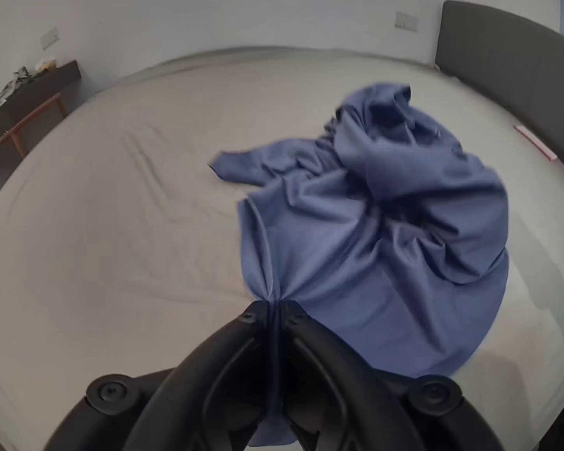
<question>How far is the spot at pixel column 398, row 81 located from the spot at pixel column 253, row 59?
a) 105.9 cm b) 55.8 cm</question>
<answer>b) 55.8 cm</answer>
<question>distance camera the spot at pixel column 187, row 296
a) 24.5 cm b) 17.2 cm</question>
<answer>b) 17.2 cm</answer>
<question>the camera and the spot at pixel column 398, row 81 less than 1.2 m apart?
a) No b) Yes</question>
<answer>b) Yes</answer>
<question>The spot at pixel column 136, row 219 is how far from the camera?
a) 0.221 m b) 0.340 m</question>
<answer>a) 0.221 m</answer>
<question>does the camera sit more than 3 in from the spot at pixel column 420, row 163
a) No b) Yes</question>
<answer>b) Yes</answer>
